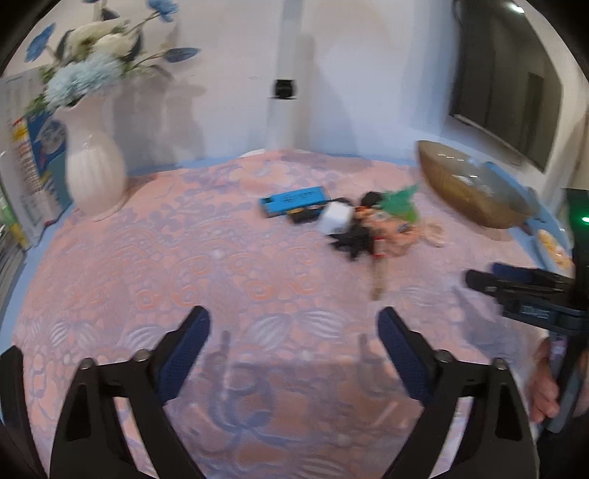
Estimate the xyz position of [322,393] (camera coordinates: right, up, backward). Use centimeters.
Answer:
(1.9, -9.3, -12.1)

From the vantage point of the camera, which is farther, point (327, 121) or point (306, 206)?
point (327, 121)

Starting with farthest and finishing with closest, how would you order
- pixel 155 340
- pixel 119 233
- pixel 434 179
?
pixel 434 179 → pixel 119 233 → pixel 155 340

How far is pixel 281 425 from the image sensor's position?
0.338 feet

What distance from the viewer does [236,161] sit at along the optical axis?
1.030 feet

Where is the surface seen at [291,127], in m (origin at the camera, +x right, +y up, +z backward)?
(0.000, 0.181, -0.314)

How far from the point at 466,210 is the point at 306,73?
356mm

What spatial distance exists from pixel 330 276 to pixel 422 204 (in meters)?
0.223

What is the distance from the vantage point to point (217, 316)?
0.156m

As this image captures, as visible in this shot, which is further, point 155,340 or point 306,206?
point 306,206

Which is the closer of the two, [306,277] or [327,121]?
[306,277]

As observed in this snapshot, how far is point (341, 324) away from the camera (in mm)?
160

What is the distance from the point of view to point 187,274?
180 mm

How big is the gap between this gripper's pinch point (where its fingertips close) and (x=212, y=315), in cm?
6.6

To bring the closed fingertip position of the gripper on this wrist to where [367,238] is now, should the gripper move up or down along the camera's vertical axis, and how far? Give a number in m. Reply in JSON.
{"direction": "up", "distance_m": 0.042}

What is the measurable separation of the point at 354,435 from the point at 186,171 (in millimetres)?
365

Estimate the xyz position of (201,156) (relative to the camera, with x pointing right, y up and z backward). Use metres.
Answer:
(-0.175, 0.172, -0.389)

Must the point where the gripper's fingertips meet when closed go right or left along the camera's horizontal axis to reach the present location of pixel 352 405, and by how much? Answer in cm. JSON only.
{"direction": "right", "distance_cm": 3.9}

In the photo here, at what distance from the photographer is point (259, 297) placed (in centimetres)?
17.2

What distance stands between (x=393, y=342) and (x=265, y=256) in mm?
141

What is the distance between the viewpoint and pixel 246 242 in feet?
0.709

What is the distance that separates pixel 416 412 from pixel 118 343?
8.63 inches

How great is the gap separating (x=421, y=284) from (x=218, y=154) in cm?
39.7

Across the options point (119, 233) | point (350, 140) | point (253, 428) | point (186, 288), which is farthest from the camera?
point (350, 140)

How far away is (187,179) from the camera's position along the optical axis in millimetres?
287

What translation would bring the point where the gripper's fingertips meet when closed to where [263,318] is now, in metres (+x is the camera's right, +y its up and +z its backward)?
(-0.021, -0.018, -0.029)

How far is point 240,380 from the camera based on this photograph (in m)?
0.123
